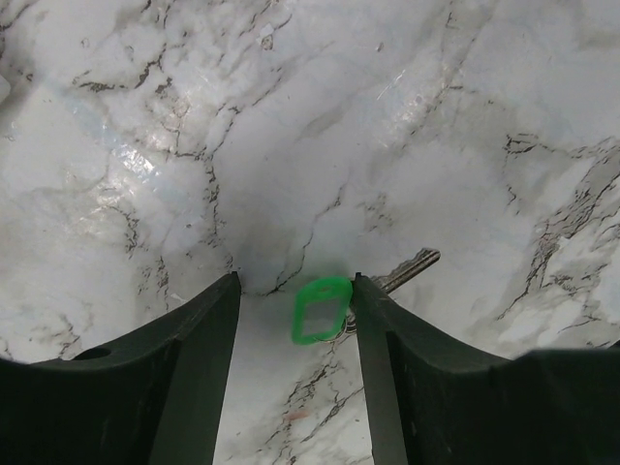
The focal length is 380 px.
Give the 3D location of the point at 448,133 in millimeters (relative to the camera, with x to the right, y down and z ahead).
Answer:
(51, -39, 142)

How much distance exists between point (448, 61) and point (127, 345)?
5.23 inches

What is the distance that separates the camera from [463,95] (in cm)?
13.8

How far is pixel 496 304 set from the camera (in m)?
0.174

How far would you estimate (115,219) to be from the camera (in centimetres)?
13.9

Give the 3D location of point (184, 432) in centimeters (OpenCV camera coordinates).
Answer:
(-2.8, 4.3, 8.3)

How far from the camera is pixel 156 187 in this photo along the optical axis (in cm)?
13.7

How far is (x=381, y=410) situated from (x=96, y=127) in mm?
125

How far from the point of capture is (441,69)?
0.134m

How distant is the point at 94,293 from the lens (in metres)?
0.148

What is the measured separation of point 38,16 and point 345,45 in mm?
95

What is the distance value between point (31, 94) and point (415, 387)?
0.467ft

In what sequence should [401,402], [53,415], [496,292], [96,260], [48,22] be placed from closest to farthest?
[53,415]
[401,402]
[48,22]
[96,260]
[496,292]

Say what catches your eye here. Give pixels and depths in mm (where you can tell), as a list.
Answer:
- marble table (292, 127): 135 mm
- thin grey keyring (346, 328)

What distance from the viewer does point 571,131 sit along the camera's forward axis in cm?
14.8

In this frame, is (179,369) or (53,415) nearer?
(53,415)

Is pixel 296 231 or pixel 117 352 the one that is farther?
pixel 296 231

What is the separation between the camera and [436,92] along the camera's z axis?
13.6 cm
